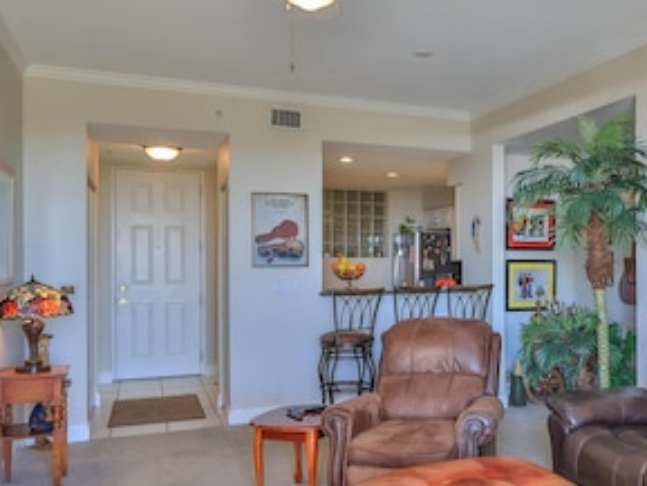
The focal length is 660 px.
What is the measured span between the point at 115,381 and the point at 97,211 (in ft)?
6.47

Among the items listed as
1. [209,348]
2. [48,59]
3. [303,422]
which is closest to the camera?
[303,422]

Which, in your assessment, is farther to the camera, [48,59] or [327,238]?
[327,238]

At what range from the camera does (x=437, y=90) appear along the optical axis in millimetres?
5600

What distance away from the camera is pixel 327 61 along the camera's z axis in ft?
16.3

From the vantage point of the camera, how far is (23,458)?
505 cm

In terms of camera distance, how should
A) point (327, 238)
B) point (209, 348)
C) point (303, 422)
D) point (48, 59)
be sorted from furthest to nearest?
1. point (327, 238)
2. point (209, 348)
3. point (48, 59)
4. point (303, 422)

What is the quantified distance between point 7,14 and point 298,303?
2870mm

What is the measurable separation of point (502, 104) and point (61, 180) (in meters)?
3.58

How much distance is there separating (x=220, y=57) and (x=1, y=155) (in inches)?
58.9

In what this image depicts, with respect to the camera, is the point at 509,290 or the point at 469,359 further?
the point at 509,290

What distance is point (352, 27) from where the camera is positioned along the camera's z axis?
4200 millimetres

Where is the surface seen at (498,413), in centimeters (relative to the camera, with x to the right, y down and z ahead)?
(86, 84, 313)

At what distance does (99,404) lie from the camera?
6818 mm

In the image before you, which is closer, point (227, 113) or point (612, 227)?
point (612, 227)

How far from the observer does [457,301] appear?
6.07 meters

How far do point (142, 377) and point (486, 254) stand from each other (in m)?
4.44

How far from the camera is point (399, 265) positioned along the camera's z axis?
26.1 feet

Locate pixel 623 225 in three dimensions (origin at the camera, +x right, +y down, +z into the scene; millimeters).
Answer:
(1780, -112, 3661)

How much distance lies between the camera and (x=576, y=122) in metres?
4.78

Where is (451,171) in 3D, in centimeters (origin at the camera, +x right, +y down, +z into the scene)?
(136, -76, 688)

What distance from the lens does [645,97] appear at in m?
3.87

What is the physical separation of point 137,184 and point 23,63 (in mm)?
2975
